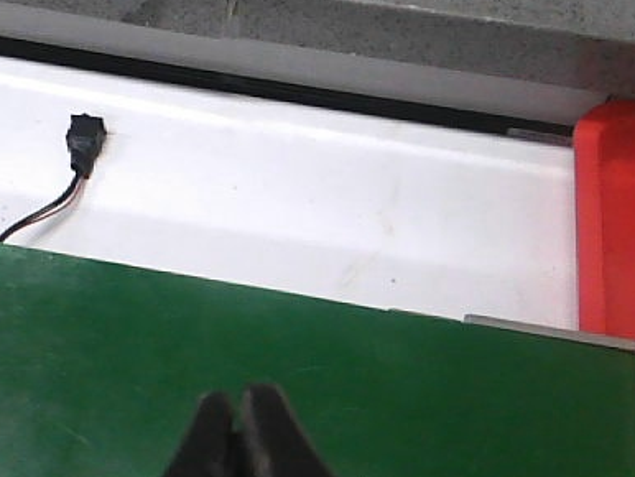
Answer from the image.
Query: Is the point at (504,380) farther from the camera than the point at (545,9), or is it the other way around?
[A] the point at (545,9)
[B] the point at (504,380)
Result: A
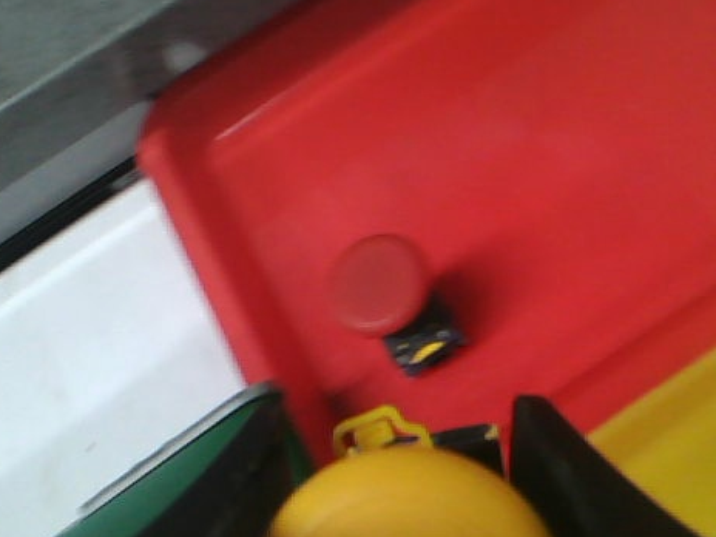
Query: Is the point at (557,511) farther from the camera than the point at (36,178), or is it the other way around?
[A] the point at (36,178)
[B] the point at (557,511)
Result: A
